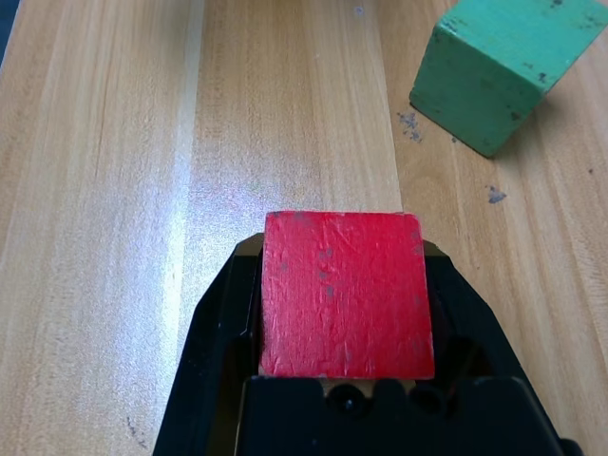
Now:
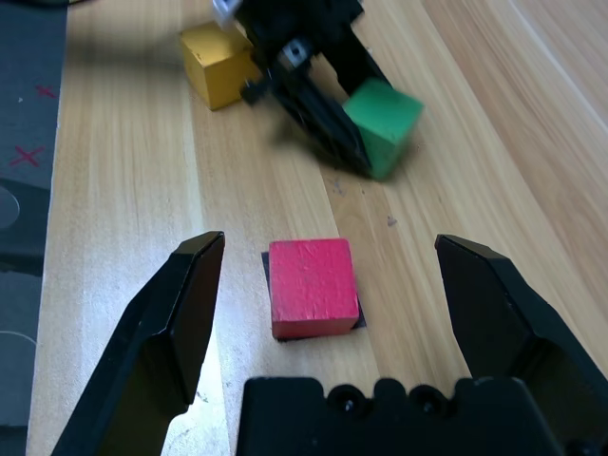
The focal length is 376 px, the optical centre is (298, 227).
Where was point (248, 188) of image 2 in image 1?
[269, 114]
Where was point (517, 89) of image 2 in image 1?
out of view
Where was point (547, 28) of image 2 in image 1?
out of view
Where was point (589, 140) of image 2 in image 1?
out of view
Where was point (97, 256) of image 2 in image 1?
[34, 192]
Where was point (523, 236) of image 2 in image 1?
out of view
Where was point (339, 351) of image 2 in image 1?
hidden
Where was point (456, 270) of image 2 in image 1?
on the gripper
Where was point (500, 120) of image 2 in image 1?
out of view
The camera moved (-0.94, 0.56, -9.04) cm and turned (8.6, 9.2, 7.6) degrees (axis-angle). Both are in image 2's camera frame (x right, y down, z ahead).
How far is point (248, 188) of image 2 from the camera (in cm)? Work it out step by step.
Same point in image 1: (269, 114)
Lens distortion: small
Corrected for the turn = (269, 114) rotated by (-8.6, -9.2, -7.6) degrees = (198, 180)
Shift in x = 198 − 248 = -50 px
Pixels from centre = 198 − 298 = -100 px
Depth = (focal length × move right − pixels from centre × move ahead) / shift = (376 × (-0.94) − (-100) × (-9.04)) / (-50) = (-353.44 − 904) / (-50) = -1257.44 / (-50) = 25.1 cm
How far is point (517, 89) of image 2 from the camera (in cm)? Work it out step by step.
Same point in image 1: out of view, so can't triangulate
Depth ≈ 31.1 cm
